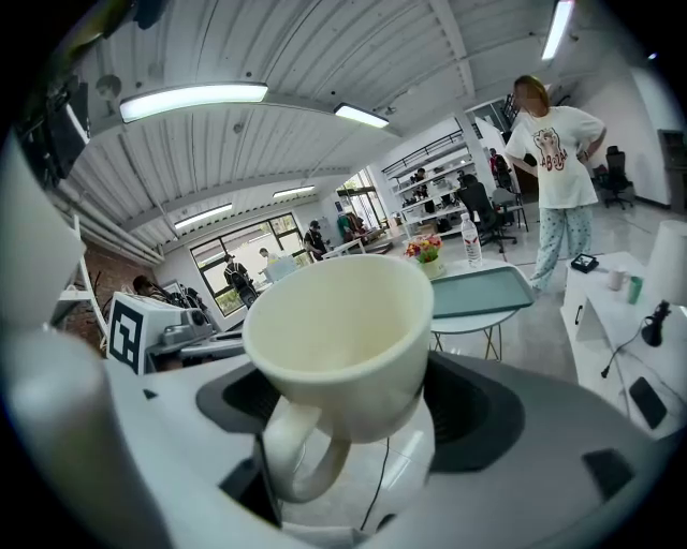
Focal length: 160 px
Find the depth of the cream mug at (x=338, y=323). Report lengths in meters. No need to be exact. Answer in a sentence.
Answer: The cream mug at (x=338, y=323) sits 0.10 meters from the camera.
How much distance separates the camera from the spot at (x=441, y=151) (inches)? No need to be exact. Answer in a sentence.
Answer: The camera sees the spot at (x=441, y=151) at a depth of 101 inches.
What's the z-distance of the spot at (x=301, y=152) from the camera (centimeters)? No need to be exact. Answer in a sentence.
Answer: Looking through the camera, the spot at (x=301, y=152) is about 270 centimeters away.
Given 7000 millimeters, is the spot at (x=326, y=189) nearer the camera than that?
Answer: yes
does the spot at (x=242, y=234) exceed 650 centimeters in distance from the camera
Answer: no
